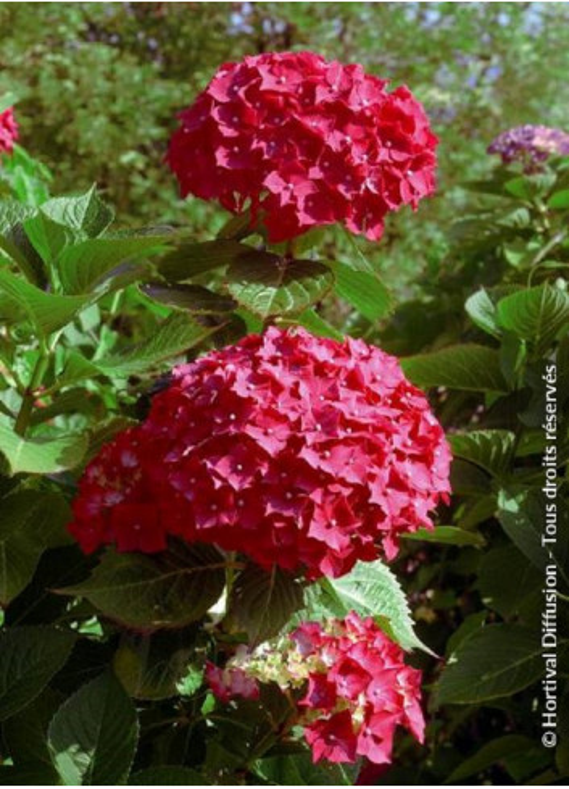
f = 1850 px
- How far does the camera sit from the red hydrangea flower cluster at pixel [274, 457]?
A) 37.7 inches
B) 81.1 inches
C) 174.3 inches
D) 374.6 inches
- A
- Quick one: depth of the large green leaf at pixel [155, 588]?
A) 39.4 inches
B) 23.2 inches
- A
